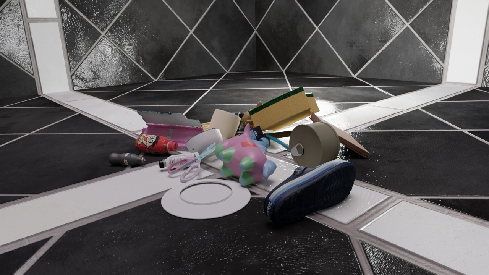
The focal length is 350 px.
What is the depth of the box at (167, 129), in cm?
117.4
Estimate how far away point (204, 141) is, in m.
1.041
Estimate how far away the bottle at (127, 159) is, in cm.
104.6
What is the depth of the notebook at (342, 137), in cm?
113.1
